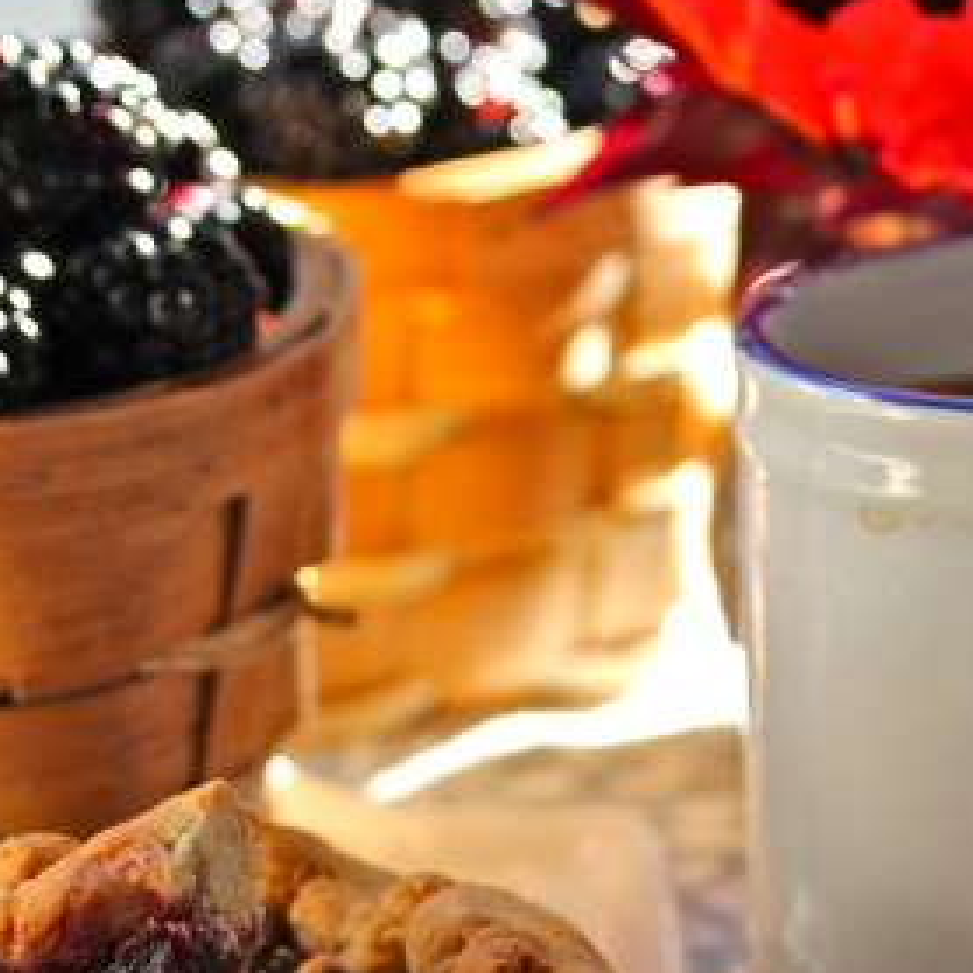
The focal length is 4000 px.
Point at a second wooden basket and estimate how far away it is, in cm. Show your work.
Pixel: (516, 418)
Edges: (439, 698), (593, 138)
Span in the image = √((593 - 439)² + (698 - 138)²) = 581 px
Real span ≈ 8.1 cm
Depth = focal length · real span / span in the image = 4000 · 8.1 / 581 = 55.8 cm
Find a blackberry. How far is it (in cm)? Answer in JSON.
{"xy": [36, 141], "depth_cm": 46.7}
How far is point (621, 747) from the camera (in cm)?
56.5
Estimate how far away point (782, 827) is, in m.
0.452
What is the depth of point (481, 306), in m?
0.542
